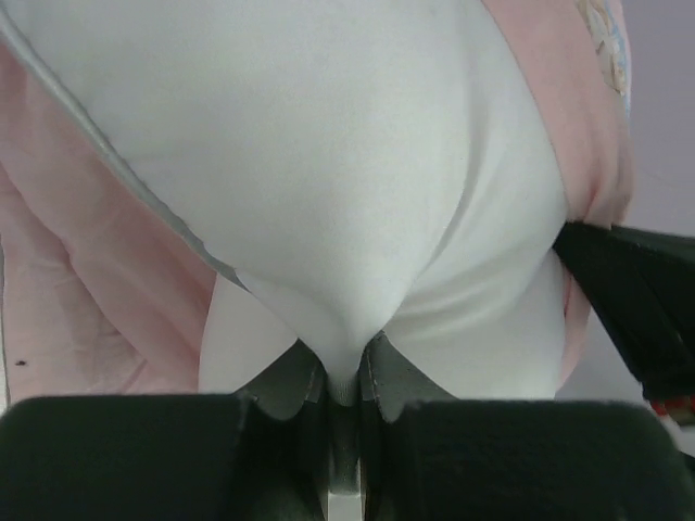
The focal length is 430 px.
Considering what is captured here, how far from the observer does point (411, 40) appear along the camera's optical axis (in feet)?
0.455

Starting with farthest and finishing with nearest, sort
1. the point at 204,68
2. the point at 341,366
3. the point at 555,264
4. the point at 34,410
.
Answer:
the point at 555,264
the point at 204,68
the point at 341,366
the point at 34,410

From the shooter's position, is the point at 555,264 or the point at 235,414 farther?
the point at 555,264

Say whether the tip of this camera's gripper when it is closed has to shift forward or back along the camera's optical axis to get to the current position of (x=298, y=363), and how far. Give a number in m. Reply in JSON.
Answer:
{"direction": "back", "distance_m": 0.055}

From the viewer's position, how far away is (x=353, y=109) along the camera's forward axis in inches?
5.15

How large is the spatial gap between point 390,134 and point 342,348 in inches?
2.75

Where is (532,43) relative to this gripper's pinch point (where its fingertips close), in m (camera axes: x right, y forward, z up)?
(0.070, 0.008, 0.100)

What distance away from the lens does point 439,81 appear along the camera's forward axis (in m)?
0.143

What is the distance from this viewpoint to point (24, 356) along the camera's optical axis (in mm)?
210

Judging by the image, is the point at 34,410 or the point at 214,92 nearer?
the point at 34,410

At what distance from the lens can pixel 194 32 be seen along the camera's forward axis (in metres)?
0.123

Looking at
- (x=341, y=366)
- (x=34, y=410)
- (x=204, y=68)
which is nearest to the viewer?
(x=34, y=410)

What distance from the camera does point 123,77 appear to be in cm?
12.3

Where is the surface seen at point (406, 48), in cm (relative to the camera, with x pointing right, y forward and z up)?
(1.9, 13.8, 7.1)

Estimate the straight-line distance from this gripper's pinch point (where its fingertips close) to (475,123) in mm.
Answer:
82

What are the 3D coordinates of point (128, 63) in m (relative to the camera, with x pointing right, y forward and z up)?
(-0.064, 0.122, 0.059)

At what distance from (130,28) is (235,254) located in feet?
0.232

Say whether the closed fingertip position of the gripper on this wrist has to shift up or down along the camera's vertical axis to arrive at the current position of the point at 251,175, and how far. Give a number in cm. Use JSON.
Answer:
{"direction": "up", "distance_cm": 4.5}

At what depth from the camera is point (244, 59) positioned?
0.127 metres

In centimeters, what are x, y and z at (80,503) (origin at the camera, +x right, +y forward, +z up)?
(-1.9, 2.9, -1.6)

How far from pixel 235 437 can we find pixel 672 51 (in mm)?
790

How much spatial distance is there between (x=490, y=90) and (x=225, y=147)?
0.095 meters

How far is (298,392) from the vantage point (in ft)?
0.255

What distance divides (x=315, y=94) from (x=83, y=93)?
68 mm

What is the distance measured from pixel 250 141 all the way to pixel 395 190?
4.7 cm

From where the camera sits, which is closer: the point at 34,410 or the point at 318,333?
the point at 34,410

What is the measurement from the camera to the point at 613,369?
703 millimetres
